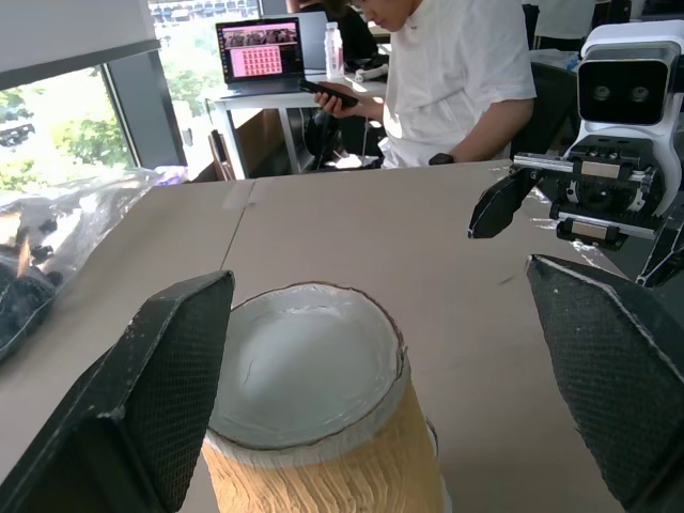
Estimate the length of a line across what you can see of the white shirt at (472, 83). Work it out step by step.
Real span ≈ 33.8 cm
Edge pixels: (388, 83), (532, 83)
Apparent span = 532 − 388 = 144 px
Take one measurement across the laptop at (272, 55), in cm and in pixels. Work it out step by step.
Real span ≈ 27.1 cm
Edge pixels: (222, 60), (301, 53)
Apparent span = √((301 − 222)² + (60 − 53)²) = 79 px
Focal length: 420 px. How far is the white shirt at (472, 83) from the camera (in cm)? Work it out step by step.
Depth = focal length × real span ÷ apparent span = 420 × 33.8 ÷ 144 = 98.6 cm
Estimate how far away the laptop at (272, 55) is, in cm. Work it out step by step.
Depth = focal length × real span ÷ apparent span = 420 × 27.1 ÷ 79 = 144.1 cm
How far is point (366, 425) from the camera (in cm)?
8.9
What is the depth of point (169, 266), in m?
0.442
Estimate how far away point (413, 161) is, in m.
1.061
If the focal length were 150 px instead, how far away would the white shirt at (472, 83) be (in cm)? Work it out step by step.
Depth = focal length × real span ÷ apparent span = 150 × 33.8 ÷ 144 = 35.2 cm
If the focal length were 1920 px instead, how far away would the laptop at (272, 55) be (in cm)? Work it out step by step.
Depth = focal length × real span ÷ apparent span = 1920 × 27.1 ÷ 79 = 658.6 cm
